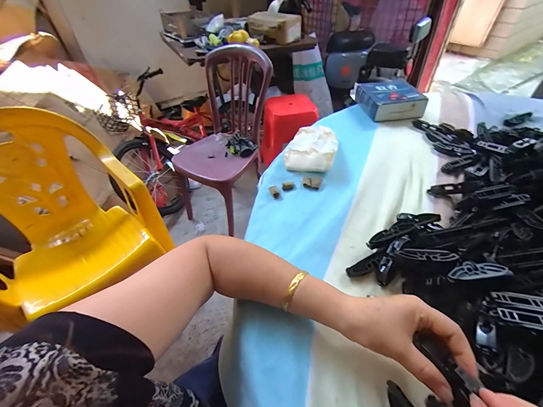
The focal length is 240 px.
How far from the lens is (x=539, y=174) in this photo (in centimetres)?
39.1

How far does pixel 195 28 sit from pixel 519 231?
220.5 centimetres

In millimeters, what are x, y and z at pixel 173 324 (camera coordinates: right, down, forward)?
(-112, 138, 278)

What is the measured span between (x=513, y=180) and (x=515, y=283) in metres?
0.224

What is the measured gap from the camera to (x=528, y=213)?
1.213ft

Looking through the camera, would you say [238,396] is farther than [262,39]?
No

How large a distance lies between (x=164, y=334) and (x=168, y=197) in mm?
1661

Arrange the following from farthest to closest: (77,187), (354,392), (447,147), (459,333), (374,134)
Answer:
(77,187)
(374,134)
(447,147)
(354,392)
(459,333)

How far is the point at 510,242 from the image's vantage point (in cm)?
32.1

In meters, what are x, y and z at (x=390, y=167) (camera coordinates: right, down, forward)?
(0.251, -0.076, 0.515)

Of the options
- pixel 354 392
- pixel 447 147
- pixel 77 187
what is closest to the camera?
pixel 354 392

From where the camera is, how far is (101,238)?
104.7 cm

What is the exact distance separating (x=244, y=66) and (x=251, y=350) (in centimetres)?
134.5

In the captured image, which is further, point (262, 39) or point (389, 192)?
point (262, 39)

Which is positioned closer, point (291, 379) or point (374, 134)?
point (291, 379)

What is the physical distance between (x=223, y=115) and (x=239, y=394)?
208.4 centimetres

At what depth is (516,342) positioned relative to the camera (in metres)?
0.250

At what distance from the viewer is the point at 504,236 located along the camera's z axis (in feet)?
1.081

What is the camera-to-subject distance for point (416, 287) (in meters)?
0.321

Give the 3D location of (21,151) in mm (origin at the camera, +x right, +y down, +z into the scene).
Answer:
(-1051, -217, 1025)

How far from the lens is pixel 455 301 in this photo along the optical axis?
290mm

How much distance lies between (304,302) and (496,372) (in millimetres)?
193

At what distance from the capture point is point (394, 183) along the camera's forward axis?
18.94 inches
